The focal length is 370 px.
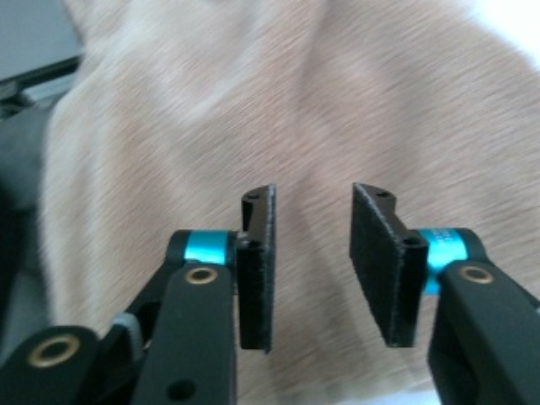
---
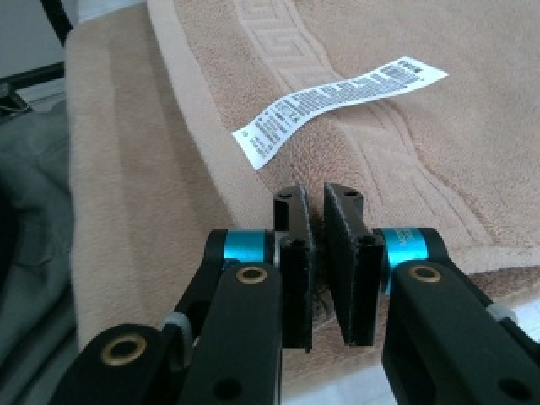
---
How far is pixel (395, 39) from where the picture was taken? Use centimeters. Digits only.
23.6
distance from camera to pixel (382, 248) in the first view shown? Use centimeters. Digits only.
8.5
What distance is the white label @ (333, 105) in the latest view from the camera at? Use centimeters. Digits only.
18.1
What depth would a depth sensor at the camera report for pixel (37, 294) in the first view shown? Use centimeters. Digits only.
25.9
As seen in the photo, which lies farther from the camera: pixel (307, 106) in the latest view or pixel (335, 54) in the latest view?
pixel (335, 54) in the latest view
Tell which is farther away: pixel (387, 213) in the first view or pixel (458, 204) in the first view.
pixel (458, 204) in the first view
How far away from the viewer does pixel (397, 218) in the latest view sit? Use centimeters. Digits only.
15.6
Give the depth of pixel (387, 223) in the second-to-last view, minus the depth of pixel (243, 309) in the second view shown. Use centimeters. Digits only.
2.3
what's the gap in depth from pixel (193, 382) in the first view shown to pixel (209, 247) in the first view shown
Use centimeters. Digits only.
3.4
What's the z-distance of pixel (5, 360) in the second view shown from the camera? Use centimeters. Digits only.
25.5
